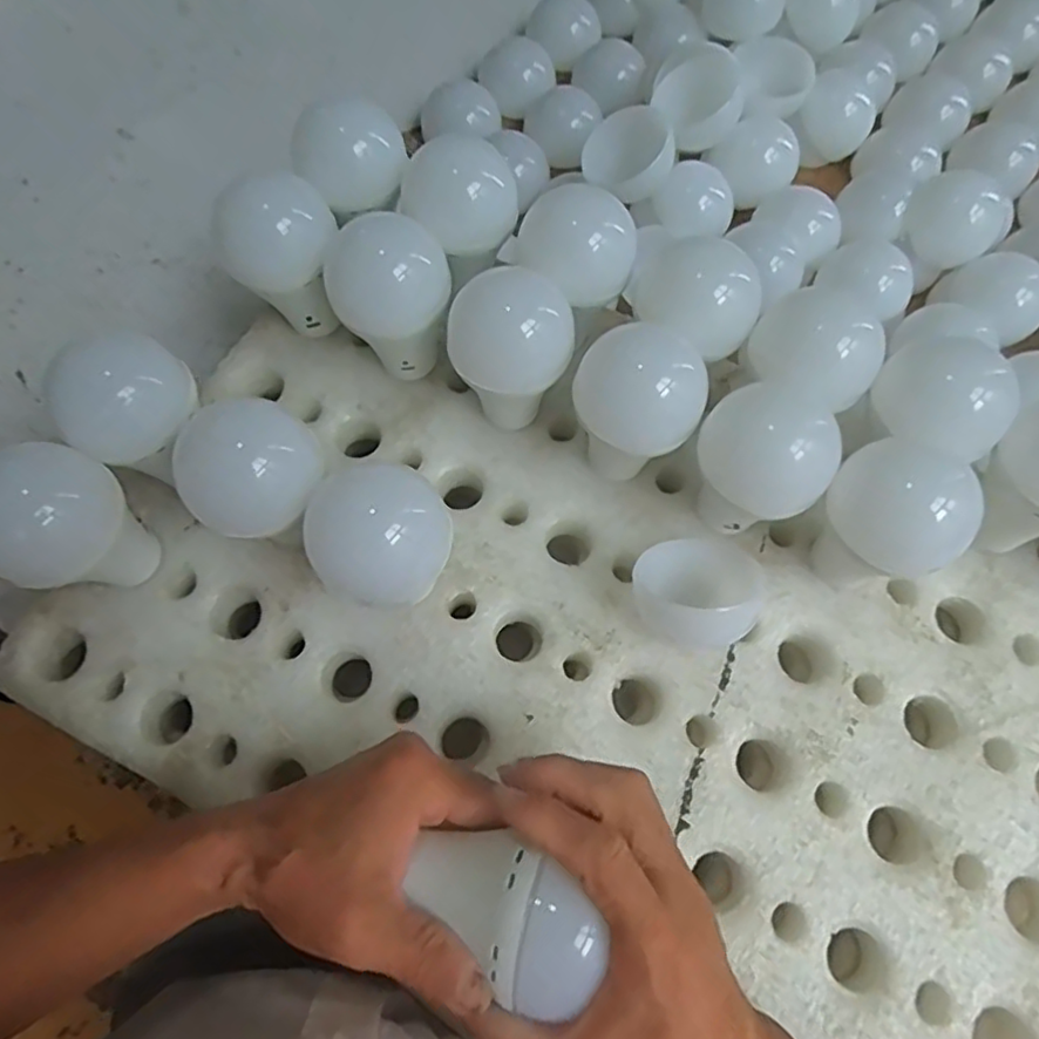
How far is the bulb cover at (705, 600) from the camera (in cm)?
37.5
